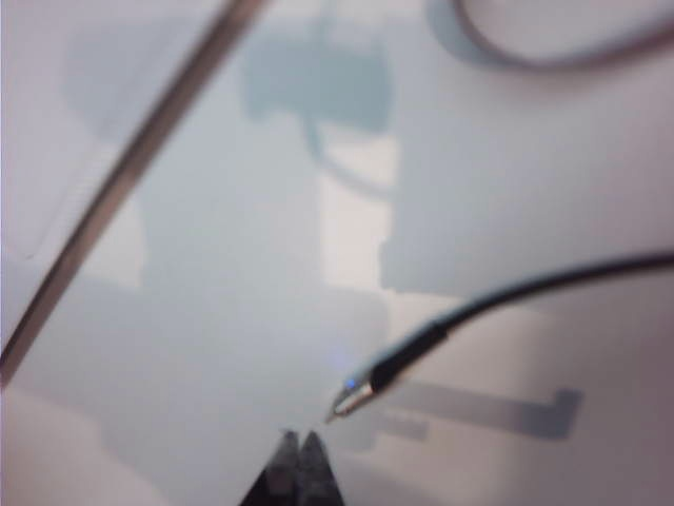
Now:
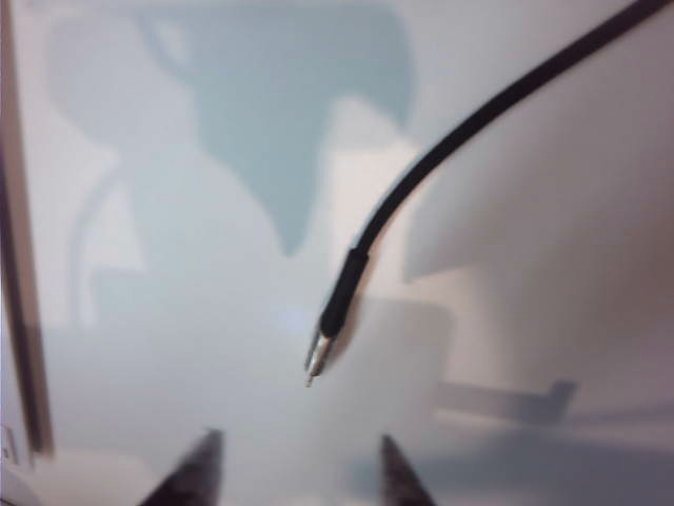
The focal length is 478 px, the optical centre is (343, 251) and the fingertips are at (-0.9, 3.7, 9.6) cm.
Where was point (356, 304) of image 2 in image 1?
[410, 367]
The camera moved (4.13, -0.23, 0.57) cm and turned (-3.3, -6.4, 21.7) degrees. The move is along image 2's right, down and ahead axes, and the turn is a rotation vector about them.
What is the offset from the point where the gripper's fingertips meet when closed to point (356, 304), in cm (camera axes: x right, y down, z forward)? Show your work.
Match in image 1: (410, 367)
Lens distortion: small
Without the rotation = (410, 367) rotated by (3.3, 6.4, -21.7) degrees = (497, 298)
Shift in x = 497 - 356 = 141 px
Pixels from centre = 497 - 343 = 154 px
Depth = (focal length * move right - pixels from centre * move ahead) / shift = (478 * 4.13 - 154 * 0.57) / 141 = (1974.14 - 87.78) / 141 = 1886.36 / 141 = 13.4 cm
Right of the camera = (x - centre x) * depth / focal length = (356 - 343) * 13.4 / 478 = 0.4 cm
Down from the camera = (y - centre y) * depth / focal length = (304 - 251) * 13.4 / 478 = 1.5 cm
From the fingertips = (right, down, depth) - fingertips = (0.4, 1.5, 13.4) - (-0.9, 3.7, 9.6) = (1.3, -2.2, 3.8) cm
Between the fingers? no
